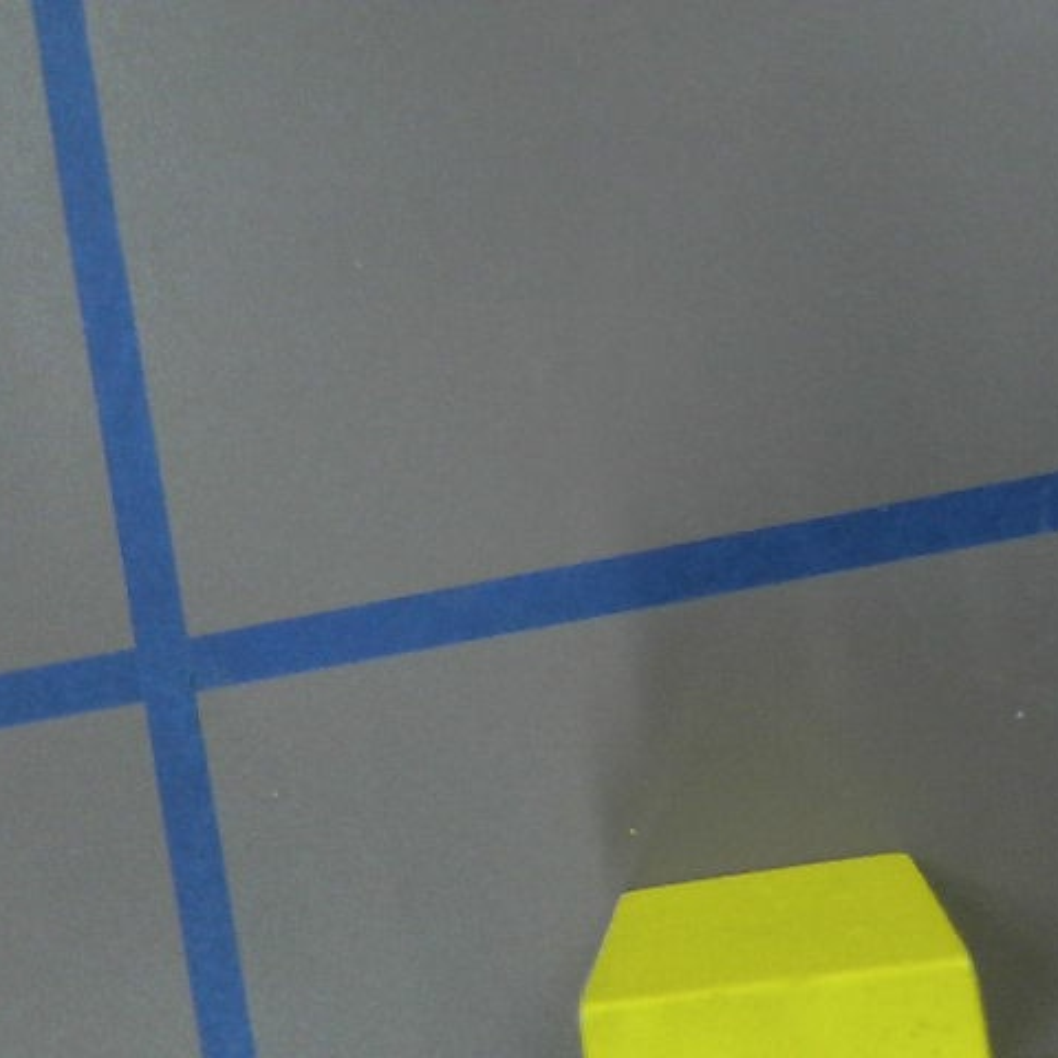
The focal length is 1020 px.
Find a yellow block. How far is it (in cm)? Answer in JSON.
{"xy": [781, 973], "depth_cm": 13.2}
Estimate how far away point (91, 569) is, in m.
0.190
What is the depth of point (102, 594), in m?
0.190
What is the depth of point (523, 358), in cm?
18.5
